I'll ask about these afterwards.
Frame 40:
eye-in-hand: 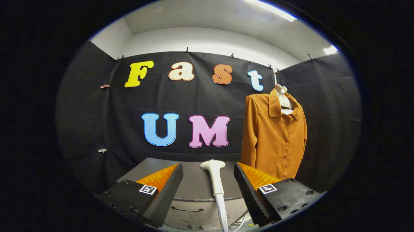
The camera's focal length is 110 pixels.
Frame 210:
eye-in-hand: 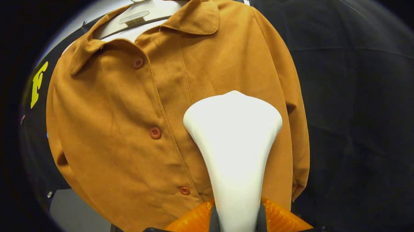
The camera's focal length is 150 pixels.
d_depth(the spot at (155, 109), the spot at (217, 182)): 6.4 cm.
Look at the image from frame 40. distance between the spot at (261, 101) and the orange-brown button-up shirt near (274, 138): 19.8 cm.
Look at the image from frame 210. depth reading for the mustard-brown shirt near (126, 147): 16.9 cm.
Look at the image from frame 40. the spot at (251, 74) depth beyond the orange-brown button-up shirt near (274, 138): 65.5 cm.
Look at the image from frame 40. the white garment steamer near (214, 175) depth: 32.3 cm.
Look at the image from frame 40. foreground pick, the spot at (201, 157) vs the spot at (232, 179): The spot at (232, 179).
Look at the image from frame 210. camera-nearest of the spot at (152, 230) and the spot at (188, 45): The spot at (152, 230).
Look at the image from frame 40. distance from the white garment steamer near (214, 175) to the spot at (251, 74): 120.4 cm.
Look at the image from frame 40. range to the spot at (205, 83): 91.1 cm.
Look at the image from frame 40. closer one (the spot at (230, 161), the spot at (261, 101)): The spot at (261, 101).
